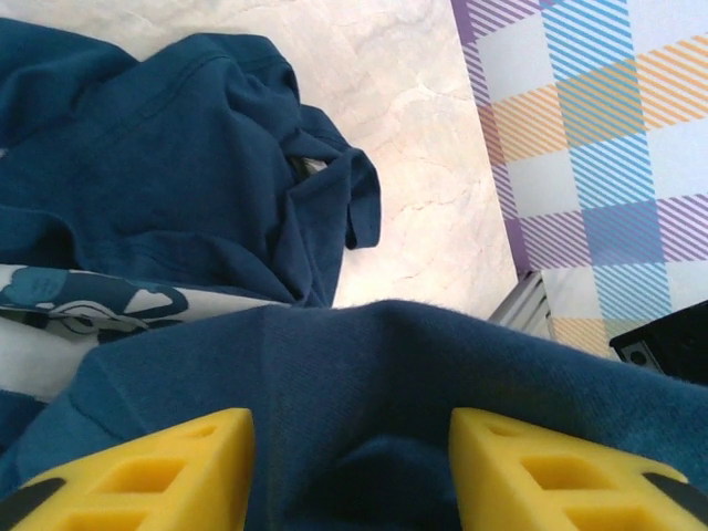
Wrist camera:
Q1. Give the two-axis move, ignoring depth, that centers the gripper on the navy cloth at x=352, y=392. A rough figure will do. Answer in a sentence.
A1. Go 0 mm right and 10 mm up.

Q2. i need the depth for the navy cloth at x=352, y=392
A rough figure will do. Answer in a sentence.
A2. Its depth is about 89 mm.

